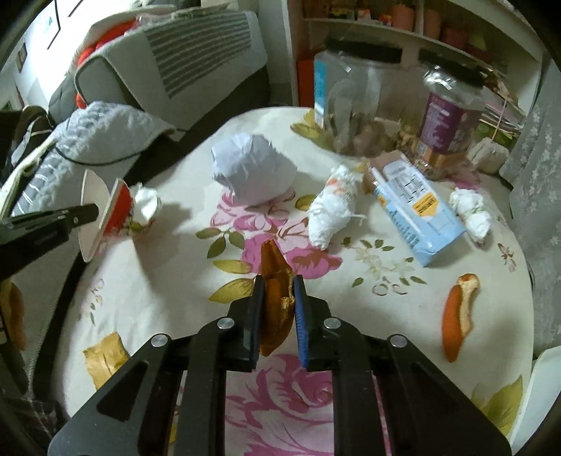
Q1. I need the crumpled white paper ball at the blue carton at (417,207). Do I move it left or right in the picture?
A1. Right

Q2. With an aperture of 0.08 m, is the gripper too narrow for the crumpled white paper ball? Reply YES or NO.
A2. NO

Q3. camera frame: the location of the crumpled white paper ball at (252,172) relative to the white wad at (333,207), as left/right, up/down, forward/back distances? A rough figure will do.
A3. Left by 0.07 m, up by 0.03 m, forward by 0.01 m

